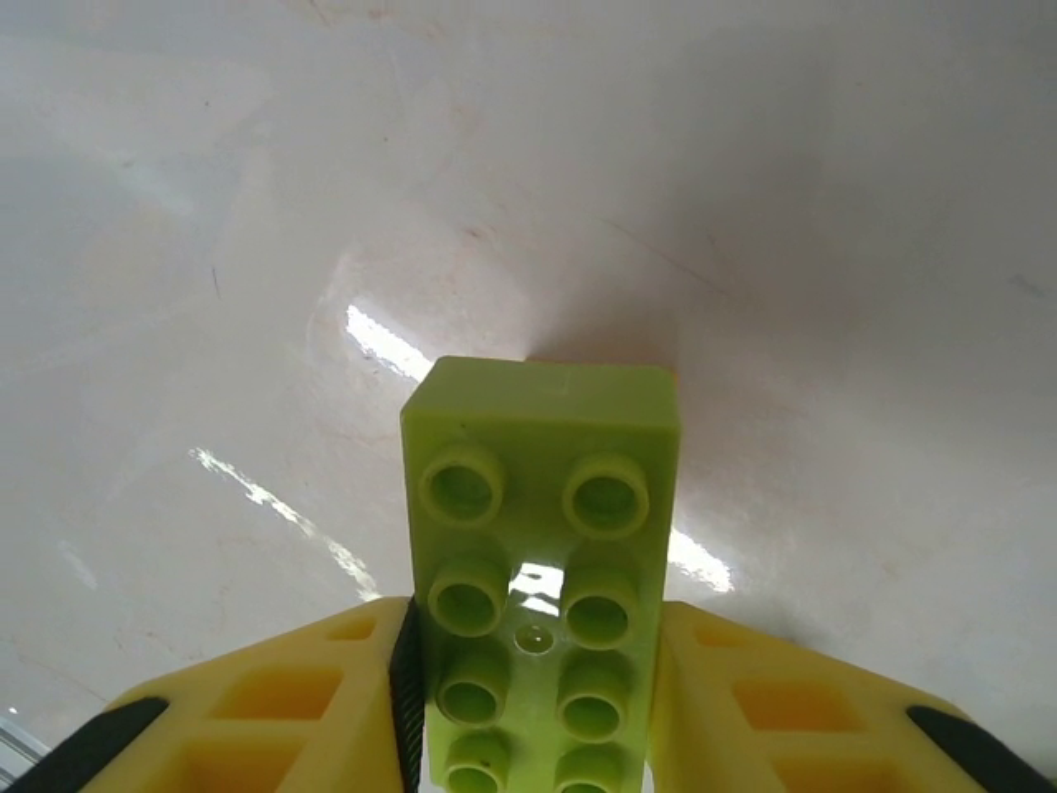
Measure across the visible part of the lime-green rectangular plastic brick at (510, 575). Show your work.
Physical size ≈ 3.0 cm
Endpoints: (415, 575), (663, 575)
Size in the image = 663 - 415 = 248 px
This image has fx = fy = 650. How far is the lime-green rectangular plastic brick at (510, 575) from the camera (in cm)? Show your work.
Depth = focal length · physical size / size in the image = 650 · 3.0 / 248 = 7.9 cm
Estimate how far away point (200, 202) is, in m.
0.142
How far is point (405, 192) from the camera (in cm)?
12.9
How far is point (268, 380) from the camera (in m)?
0.156
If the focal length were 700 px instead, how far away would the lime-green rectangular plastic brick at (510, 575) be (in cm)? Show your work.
Depth = focal length · physical size / size in the image = 700 · 3.0 / 248 = 8.5 cm
